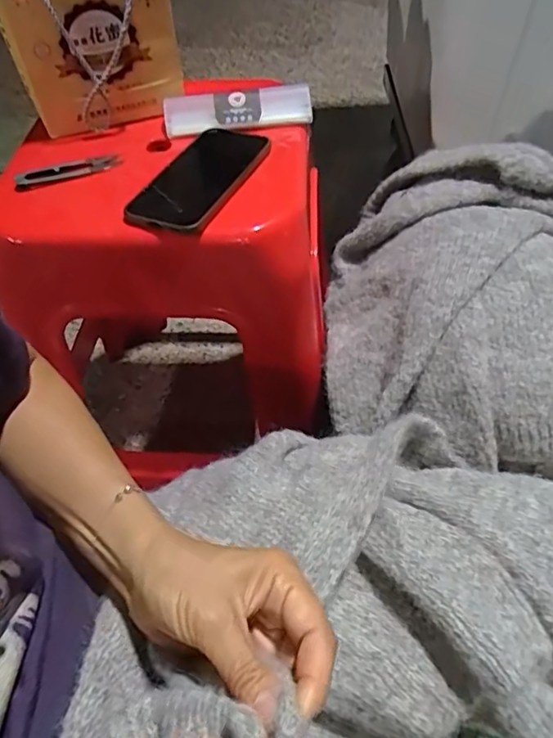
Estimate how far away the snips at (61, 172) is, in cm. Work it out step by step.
Endpoints: (15, 182), (119, 159)
True size ≈ 10.4 cm
Size in pixels = √((119 - 15)² + (182 - 159)²) = 107 px
Focal length ≈ 570 px
Distance from the camera = focal length × true size / size in pixels = 570 × 10.4 / 107 = 55.4 cm
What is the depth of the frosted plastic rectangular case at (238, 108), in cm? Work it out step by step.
Endpoints: (163, 117), (311, 101)
True size ≈ 15.5 cm
Size in pixels = √((311 - 163)² + (117 - 101)²) = 149 px
Distance from the camera = focal length × true size / size in pixels = 570 × 15.5 / 149 = 59.3 cm
